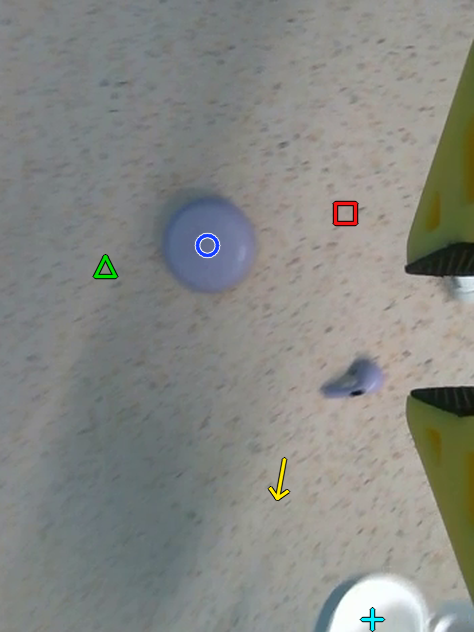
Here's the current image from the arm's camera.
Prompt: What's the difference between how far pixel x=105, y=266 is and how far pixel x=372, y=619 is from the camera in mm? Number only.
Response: 206

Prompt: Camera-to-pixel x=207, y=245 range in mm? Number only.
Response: 272

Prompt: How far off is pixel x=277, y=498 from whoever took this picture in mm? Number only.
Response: 305

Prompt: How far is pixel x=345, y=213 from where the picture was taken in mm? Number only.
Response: 270

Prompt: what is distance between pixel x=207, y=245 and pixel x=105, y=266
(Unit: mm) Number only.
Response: 73

